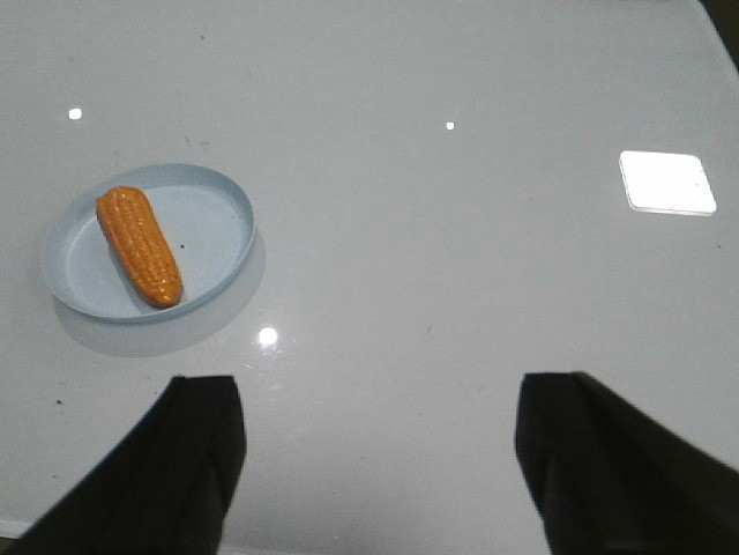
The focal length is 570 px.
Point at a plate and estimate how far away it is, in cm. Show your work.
Pixel: (203, 211)
Opposite edges: (44, 243), (249, 243)
Apparent size = 249 - 44 = 205 px
True size ≈ 17.9 cm
Depth = focal length · true size / apparent size = 570 · 17.9 / 205 = 49.8 cm
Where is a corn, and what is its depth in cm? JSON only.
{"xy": [127, 219], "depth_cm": 49.0}
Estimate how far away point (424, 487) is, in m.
0.385
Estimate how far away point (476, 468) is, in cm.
39.2
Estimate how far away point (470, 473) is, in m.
0.391
